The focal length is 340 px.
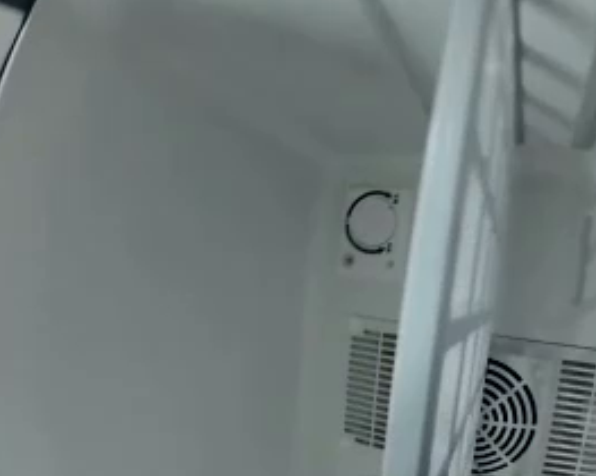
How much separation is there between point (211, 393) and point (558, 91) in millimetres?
248

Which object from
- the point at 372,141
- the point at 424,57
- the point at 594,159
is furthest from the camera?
the point at 372,141

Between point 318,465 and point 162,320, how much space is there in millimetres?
160

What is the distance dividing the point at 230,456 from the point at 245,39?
0.232 m

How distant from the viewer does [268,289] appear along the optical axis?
0.240 m

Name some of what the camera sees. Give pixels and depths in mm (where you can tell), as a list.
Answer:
- shelf (449, 313)
- fan vent (522, 418): 155 mm

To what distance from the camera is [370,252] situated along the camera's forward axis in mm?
239

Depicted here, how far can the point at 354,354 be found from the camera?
23.5 cm

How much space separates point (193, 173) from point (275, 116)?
0.057 meters

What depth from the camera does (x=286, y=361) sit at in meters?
0.248

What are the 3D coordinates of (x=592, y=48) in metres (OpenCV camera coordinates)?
(0.094, -0.076, 0.089)

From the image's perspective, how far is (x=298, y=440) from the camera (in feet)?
0.810

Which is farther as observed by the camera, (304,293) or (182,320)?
(304,293)

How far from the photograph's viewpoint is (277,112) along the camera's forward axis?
21.5cm

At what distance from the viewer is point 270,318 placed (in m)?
0.241

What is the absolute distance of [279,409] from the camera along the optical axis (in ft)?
0.788

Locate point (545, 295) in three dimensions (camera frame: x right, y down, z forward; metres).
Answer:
(0.144, 0.030, 0.165)

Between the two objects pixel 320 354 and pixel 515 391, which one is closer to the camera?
pixel 515 391
